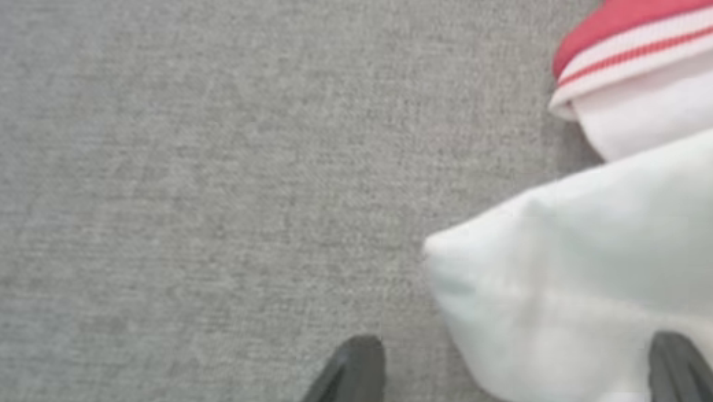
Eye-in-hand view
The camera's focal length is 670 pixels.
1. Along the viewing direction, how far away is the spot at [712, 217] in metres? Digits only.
0.087
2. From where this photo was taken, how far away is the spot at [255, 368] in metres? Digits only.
0.109
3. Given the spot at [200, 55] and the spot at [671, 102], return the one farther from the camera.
spot at [200, 55]
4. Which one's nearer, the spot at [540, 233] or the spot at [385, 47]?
spot at [540, 233]
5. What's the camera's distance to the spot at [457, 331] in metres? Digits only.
0.100
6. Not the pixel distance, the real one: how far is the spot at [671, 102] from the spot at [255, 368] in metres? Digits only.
0.080
